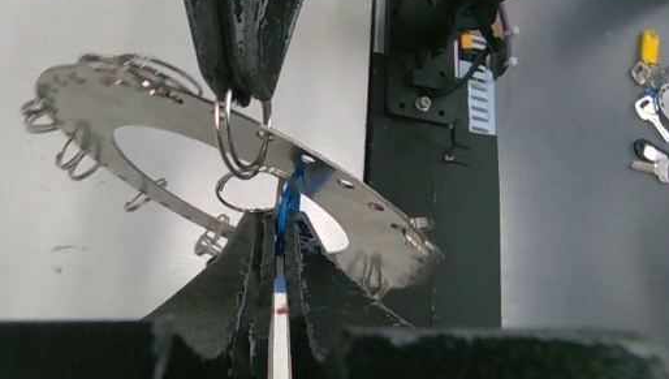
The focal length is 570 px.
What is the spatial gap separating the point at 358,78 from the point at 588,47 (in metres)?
0.278

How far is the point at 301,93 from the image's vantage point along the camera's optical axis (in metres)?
0.499

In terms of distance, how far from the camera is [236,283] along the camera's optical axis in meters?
0.093

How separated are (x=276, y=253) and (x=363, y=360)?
0.259ft

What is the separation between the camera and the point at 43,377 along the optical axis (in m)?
0.031

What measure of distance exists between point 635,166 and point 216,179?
1.420 ft

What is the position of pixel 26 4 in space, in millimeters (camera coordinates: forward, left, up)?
(435, 253, 152)

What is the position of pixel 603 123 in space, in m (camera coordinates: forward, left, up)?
(0.606, -0.278, 0.070)

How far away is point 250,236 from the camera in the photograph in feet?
0.389

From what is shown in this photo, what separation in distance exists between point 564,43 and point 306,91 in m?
0.301

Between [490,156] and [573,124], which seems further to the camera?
[573,124]

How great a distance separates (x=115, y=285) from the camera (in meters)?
0.414

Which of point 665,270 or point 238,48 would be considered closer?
point 238,48

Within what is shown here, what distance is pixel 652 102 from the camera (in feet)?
2.072

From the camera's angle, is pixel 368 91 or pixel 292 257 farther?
pixel 368 91

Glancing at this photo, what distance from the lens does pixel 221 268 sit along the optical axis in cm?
10.0

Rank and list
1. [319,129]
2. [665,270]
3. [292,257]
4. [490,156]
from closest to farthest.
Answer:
[292,257] < [319,129] < [490,156] < [665,270]

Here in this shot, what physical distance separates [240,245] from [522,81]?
0.530m

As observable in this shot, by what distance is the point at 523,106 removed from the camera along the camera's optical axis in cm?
57.8

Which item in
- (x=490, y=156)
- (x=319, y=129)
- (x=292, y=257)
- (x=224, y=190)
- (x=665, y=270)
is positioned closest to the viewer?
(x=292, y=257)

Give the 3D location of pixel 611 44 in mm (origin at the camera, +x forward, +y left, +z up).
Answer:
(636, -303, 160)

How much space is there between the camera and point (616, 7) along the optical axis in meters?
0.651

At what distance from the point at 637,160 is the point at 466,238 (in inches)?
8.92
